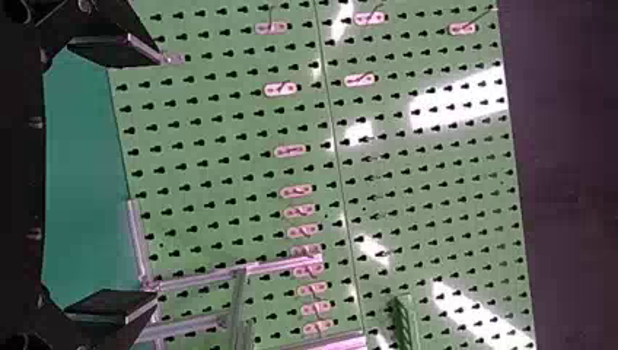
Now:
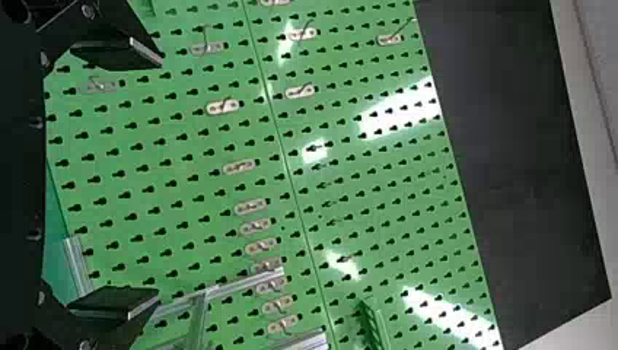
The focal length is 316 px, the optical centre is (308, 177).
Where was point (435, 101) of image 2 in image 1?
[503, 100]
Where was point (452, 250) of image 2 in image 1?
[498, 259]
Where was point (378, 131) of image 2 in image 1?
[435, 128]
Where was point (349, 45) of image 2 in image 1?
[417, 33]
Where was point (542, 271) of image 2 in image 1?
[598, 296]
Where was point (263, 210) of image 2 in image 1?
[308, 196]
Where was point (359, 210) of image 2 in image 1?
[404, 207]
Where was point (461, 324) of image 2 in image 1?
[496, 336]
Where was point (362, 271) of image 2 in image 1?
[400, 268]
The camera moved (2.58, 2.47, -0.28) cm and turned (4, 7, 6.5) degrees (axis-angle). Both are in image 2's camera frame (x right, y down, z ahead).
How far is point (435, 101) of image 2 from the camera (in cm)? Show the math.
Same point in image 1: (503, 100)
Lens distortion: small
With the camera's turn undone = (503, 100) rotated by (-4, -7, -6.5) degrees = (443, 109)
Shift in x = 443 − 435 = 8 px, too small to triangulate
Estimated depth ≈ 93.5 cm
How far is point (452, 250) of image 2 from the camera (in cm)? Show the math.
Same point in image 1: (498, 259)
Lens distortion: small
With the camera's turn undone = (498, 259) rotated by (-4, -7, -6.5) degrees = (460, 258)
Shift in x = 460 − 452 = 8 px, too small to triangulate
Estimated depth ≈ 91.8 cm
